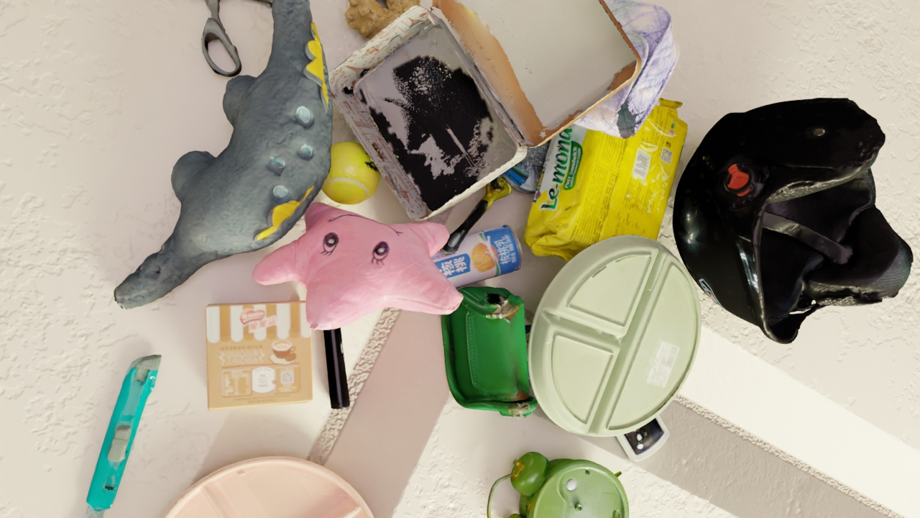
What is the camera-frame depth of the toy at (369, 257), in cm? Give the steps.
Opposite edges: (253, 271), (444, 245)
Actual size parallel to the image plane ≈ 18.0 cm
Size in pixels = √((444 - 253)² + (271 - 245)²) = 193 px
Focal length ≈ 660 px
Depth = focal length · actual size / size in pixels = 660 · 18.0 / 193 = 61.6 cm
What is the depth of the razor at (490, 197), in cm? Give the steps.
Opposite edges: (521, 168), (440, 251)
Actual size parallel to the image plane ≈ 12.5 cm
Size in pixels = √((521 - 440)² + (251 - 168)²) = 116 px
Depth = focal length · actual size / size in pixels = 660 · 12.5 / 116 = 71.1 cm
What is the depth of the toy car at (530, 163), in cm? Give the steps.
Opposite edges: (546, 141), (533, 193)
Actual size parallel to the image plane ≈ 6.2 cm
Size in pixels = √((546 - 533)² + (193 - 141)²) = 54 px
Depth = focal length · actual size / size in pixels = 660 · 6.2 / 54 = 75.8 cm
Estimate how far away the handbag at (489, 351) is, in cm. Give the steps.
Opposite edges: (486, 286), (502, 415)
Actual size parallel to the image plane ≈ 13.3 cm
Size in pixels = √((502 - 486)² + (415 - 286)²) = 130 px
Depth = focal length · actual size / size in pixels = 660 · 13.3 / 130 = 67.5 cm
